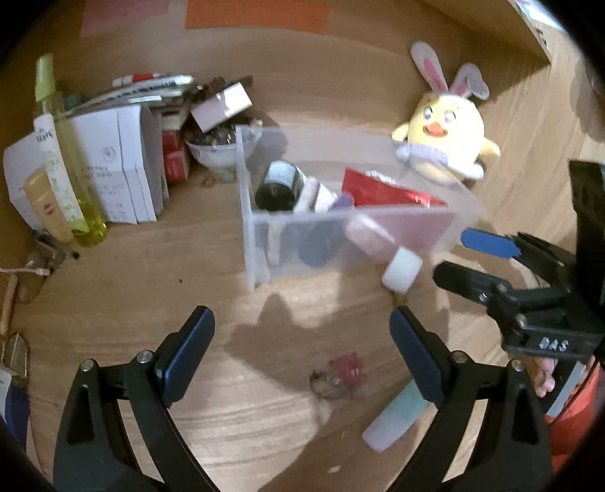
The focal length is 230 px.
Hey, which is nearer the camera, the small white jar at [401, 268] or the mint tube at [397, 415]?
A: the small white jar
B: the mint tube

B

Could you estimate how far the yellow bunny-eared plush at [446, 133] is from the camera?
A: 60.1 centimetres
B: 119.6 centimetres
C: 30.3 centimetres

C

Report the depth value at the red packet at [382, 193].
A: 15.1 centimetres
B: 36.4 centimetres
C: 23.4 centimetres
D: 9.7 centimetres

C

Q: distance between the red hair clip at [340, 373] and the spot at [340, 410]?
A: 2.9 centimetres
B: 0.4 centimetres
C: 0.7 centimetres
D: 1.4 centimetres

A

For my depth test, please say which of the red hair clip at [340, 373] and the spot at [120, 261] is the farther object.
A: the spot at [120, 261]
B: the red hair clip at [340, 373]

A

